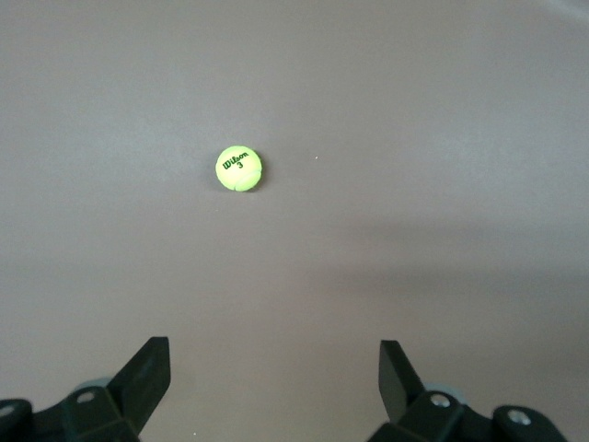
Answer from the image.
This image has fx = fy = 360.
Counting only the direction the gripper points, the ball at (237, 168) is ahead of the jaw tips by 36 cm.
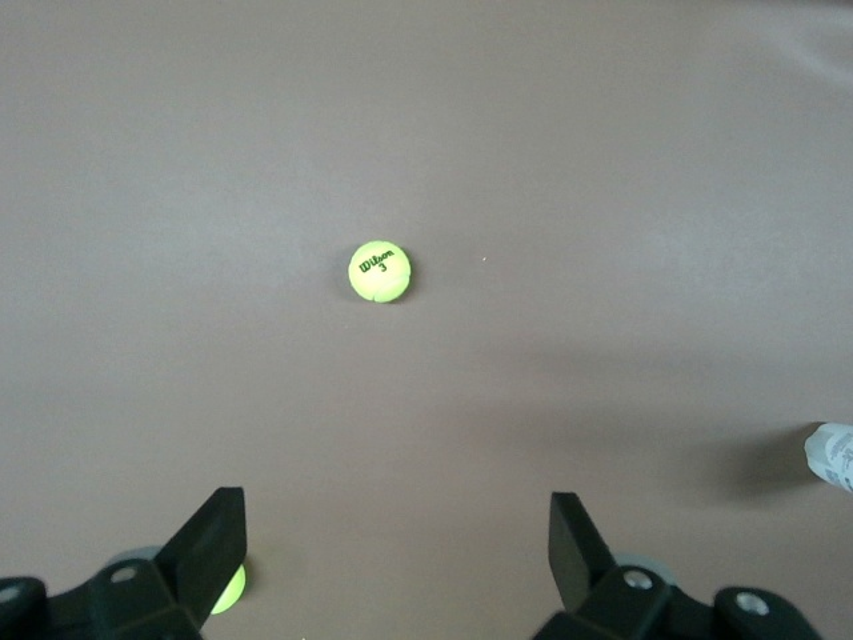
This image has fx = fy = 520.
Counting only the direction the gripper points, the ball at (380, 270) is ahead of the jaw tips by 40 cm.
